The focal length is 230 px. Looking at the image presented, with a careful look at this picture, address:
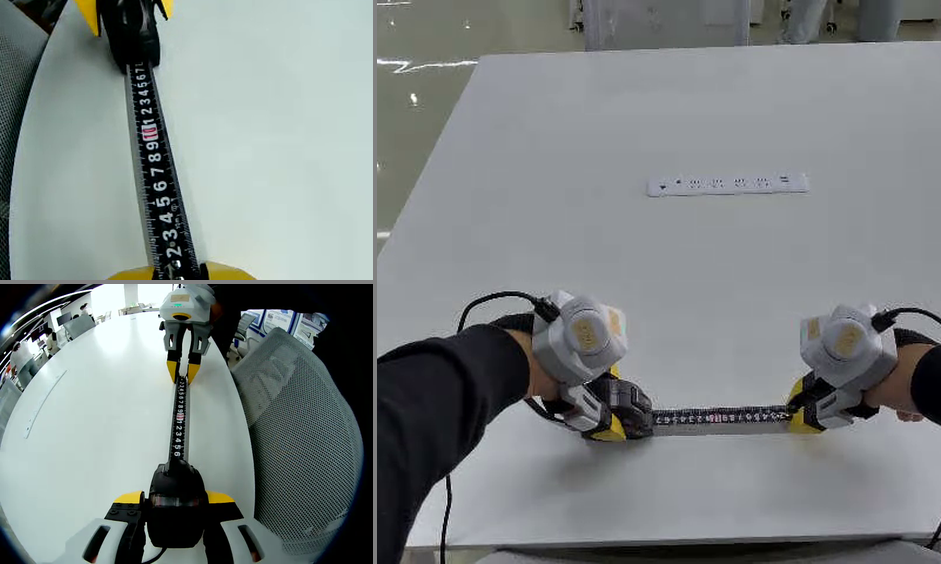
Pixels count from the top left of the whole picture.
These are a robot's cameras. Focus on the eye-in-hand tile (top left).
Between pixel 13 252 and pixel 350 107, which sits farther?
pixel 350 107

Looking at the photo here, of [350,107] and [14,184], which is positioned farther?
[350,107]

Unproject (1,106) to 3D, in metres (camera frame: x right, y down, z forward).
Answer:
(-0.204, -0.043, 0.196)

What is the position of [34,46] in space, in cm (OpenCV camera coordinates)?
(-21.2, -13.9, 25.9)

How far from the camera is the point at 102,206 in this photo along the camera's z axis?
14.5cm

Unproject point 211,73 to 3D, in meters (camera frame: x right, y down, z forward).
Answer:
(0.024, -0.061, 0.205)

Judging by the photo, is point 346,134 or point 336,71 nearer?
point 346,134

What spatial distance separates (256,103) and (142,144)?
0.325 ft

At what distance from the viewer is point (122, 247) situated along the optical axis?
12.9 cm

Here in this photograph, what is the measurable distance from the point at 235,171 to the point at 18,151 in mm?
188

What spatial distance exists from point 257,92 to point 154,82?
8.8 cm

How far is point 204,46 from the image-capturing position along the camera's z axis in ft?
0.750

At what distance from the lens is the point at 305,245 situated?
12.4 cm

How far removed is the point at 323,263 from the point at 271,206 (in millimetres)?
55

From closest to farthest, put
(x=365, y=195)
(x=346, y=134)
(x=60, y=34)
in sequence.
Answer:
(x=365, y=195)
(x=346, y=134)
(x=60, y=34)

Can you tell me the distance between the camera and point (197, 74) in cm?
20.5

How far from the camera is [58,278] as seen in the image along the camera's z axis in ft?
0.385

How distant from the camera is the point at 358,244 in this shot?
0.119 meters

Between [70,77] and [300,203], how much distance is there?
9.47 inches

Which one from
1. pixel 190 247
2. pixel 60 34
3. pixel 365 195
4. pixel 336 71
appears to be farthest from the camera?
pixel 60 34

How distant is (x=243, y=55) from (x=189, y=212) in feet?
0.537

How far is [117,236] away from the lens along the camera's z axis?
5.26 inches

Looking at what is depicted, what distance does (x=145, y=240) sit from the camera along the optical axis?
0.132 metres
